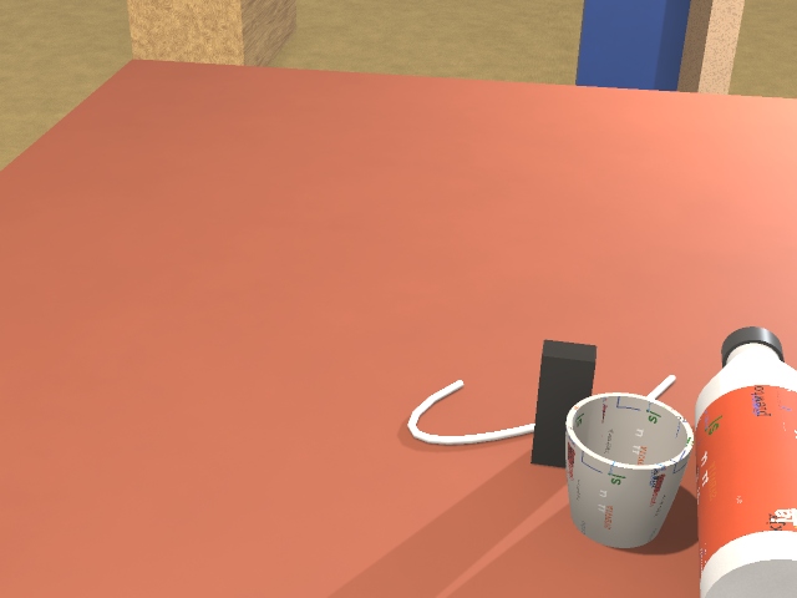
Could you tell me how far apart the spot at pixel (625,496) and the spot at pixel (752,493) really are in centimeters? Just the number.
5.3
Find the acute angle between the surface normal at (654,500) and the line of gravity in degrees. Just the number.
83
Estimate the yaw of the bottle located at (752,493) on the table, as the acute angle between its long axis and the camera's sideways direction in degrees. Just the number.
77
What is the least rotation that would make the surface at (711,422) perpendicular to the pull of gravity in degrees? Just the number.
60
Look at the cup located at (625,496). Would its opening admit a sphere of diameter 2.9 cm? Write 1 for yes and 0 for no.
1
